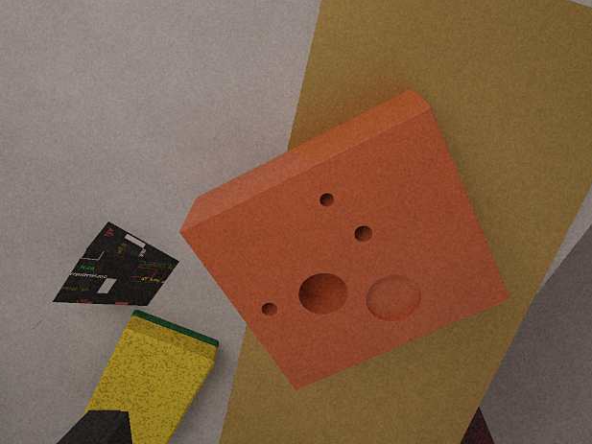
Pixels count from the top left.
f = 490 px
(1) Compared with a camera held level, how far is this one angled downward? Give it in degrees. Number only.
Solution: 64
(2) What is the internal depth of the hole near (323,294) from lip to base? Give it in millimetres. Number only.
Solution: 21
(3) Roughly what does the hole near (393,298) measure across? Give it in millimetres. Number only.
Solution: 34
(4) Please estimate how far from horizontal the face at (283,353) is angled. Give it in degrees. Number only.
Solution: 0
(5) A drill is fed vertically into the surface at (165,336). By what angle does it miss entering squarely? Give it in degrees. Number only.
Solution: 90
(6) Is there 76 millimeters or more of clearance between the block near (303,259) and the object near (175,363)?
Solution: no
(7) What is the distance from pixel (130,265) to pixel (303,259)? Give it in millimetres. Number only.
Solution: 117
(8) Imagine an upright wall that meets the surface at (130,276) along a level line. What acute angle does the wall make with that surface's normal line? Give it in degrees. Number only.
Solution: 36
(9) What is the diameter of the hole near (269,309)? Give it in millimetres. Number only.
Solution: 9
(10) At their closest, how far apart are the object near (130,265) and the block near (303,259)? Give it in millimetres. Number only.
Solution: 37
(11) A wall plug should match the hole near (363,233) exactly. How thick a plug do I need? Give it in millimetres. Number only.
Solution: 10
